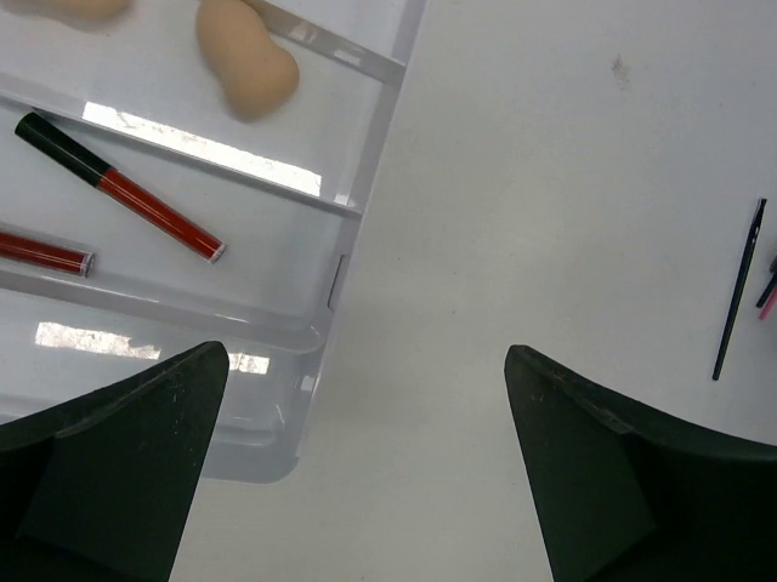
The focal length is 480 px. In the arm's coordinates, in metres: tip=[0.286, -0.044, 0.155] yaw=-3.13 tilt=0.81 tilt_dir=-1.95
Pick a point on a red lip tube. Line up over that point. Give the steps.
Red lip tube: pixel (33, 127)
Spot straight below the gripper: (286, 295)
Error right in the picture ≈ -0.113 m
Error up in the picture ≈ 0.083 m
Picture right, in the arm's axes = (cos(yaw), sin(yaw)) = (cos(-3.13), sin(-3.13)) = (-1.000, -0.012)
Picture up, in the arm's axes = (-sin(yaw), cos(yaw)) = (0.012, -1.000)
Move = error right × picture right + error up × picture up = -0.113 × (-1.000, -0.012) + 0.083 × (0.012, -1.000) = (0.114, -0.082) m
Goal = tip + move = (0.286, -0.044) + (0.114, -0.082) = (0.400, -0.126) m
Distance to move = √(0.114² + (-0.082)²) = 0.140 m
Lined up already (within 0.02 m)? 0.140 ≥ 0.02, so no
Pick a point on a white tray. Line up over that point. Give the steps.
White tray: pixel (279, 184)
Spot straight below the gripper: (286, 295)
Error right in the picture ≈ -0.003 m
Error up in the picture ≈ 0.062 m
Picture right, in the arm's axes = (cos(yaw), sin(yaw)) = (cos(-3.13), sin(-3.13)) = (-1.000, -0.012)
Picture up, in the arm's axes = (-sin(yaw), cos(yaw)) = (0.012, -1.000)
Move = error right × picture right + error up × picture up = -0.003 × (-1.000, -0.012) + 0.062 × (0.012, -1.000) = (0.004, -0.062) m
Goal = tip + move = (0.286, -0.044) + (0.004, -0.062) = (0.290, -0.106) m
Distance to move = √(0.004² + (-0.062)²) = 0.062 m
Lined up already (within 0.02 m)? 0.062 ≥ 0.02, so no
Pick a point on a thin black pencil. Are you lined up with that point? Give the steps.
Thin black pencil: pixel (761, 203)
Spot straight below the gripper: (286, 295)
Error right in the picture ≈ 0.404 m
Error up in the picture ≈ 0.062 m
Picture right, in the arm's axes = (cos(yaw), sin(yaw)) = (cos(-3.13), sin(-3.13)) = (-1.000, -0.012)
Picture up, in the arm's axes = (-sin(yaw), cos(yaw)) = (0.012, -1.000)
Move = error right × picture right + error up × picture up = 0.404 × (-1.000, -0.012) + 0.062 × (0.012, -1.000) = (-0.403, -0.067) m
Goal = tip + move = (0.286, -0.044) + (-0.403, -0.067) = (-0.117, -0.111) m
Distance to move = √((-0.403)² + (-0.067)²) = 0.409 m
Lined up (within 0.02 m)? 0.409 ≥ 0.02, so no
